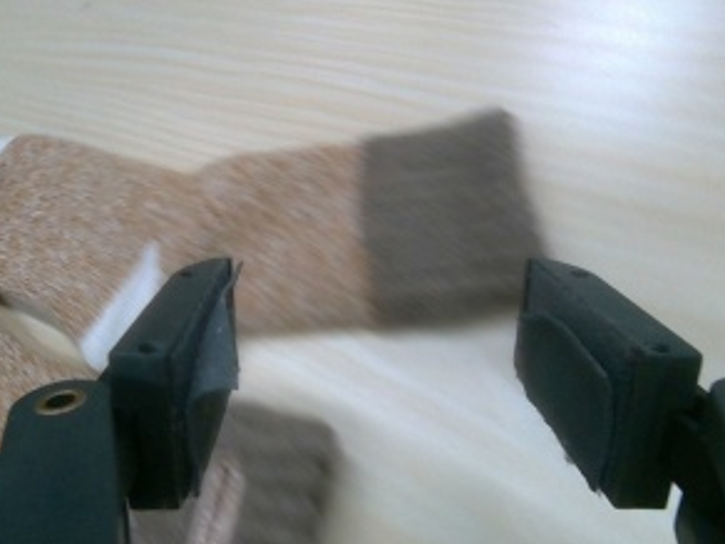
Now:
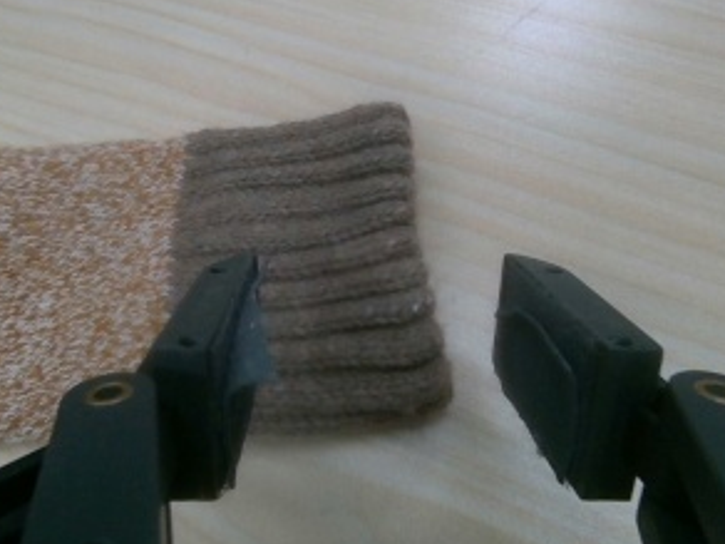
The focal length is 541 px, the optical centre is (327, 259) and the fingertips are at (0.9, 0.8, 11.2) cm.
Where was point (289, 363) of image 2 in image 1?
[451, 270]
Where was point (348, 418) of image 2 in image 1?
[490, 301]
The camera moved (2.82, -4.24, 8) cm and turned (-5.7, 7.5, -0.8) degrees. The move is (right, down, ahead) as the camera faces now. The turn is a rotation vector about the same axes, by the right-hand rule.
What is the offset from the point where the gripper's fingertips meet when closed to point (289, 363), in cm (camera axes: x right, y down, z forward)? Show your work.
In image 1: (451, 270)
Lens distortion: small
Without the rotation = (451, 270) rotated by (5.7, -7.5, 0.8) degrees = (379, 218)
Parallax in y = 218 - 363 = -145 px
Pixels from centre = 218 - 259 = -41 px
Depth = (focal length * move down - pixels from centre * move ahead) / parallax = (541 * (-4.24) - (-41) * 8) / (-145) = (-2293.84 - (-328)) / (-145) = -1965.84 / (-145) = 13.6 cm
Right of the camera = (x - centre x) * depth / focal length = (289 - 327) * 13.6 / 541 = -1.0 cm
Down from the camera = (y - centre y) * depth / focal length = (363 - 259) * 13.6 / 541 = 2.6 cm
From the fingertips = (right, down, depth) - fingertips = (-1.0, 2.6, 13.6) - (0.9, 0.8, 11.2) = (-1.9, 1.8, 2.4) cm
Between the fingers? no
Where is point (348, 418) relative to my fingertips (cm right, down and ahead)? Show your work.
In image 1: (490, 301)
Lens distortion: small
Without the rotation = (490, 301) rotated by (5.7, -7.5, 0.8) degrees = (415, 248)
Parallax in y = 248 - 418 = -170 px
Pixels from centre = 248 - 259 = -11 px
Depth = (focal length * move down - pixels from centre * move ahead) / parallax = (541 * (-4.24) - (-11) * 8) / (-170) = (-2293.84 - (-88)) / (-170) = -2205.84 / (-170) = 13.0 cm
Right of the camera = (x - centre x) * depth / focal length = (348 - 327) * 13.0 / 541 = 0.5 cm
Down from the camera = (y - centre y) * depth / focal length = (418 - 259) * 13.0 / 541 = 3.8 cm
From the fingertips = (right, down, depth) - fingertips = (0.5, 3.8, 13.0) - (0.9, 0.8, 11.2) = (-0.4, 3.0, 1.8) cm
Between the fingers? no
